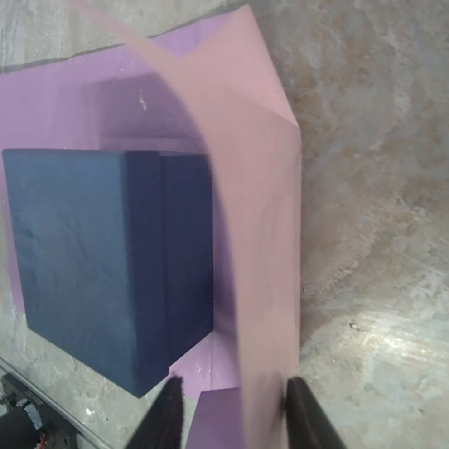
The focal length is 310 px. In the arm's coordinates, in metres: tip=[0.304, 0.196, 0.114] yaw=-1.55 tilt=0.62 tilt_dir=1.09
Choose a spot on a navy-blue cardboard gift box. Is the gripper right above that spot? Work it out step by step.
Navy-blue cardboard gift box: at (105, 255)
Going straight down, the gripper lands at: (333, 284)
Offset right in the image ≈ -0.109 m
Offset up in the image ≈ 0.017 m
Image right, in the arm's axes = (cos(yaw), sin(yaw)) = (cos(-1.55), sin(-1.55)) = (0.021, -1.000)
Image up, in the arm's axes = (-sin(yaw), cos(yaw)) = (1.000, 0.021)
Move = offset right · image right + offset up · image up = -0.109 · (0.021, -1.000) + 0.017 · (1.000, 0.021) = (0.015, 0.109) m
Target = tip + move = (0.304, 0.196) + (0.015, 0.109) = (0.319, 0.305) m
Distance to move = √(0.015² + 0.109²) = 0.110 m
Lined up (within 0.02 m)? 0.110 ≥ 0.02, so no
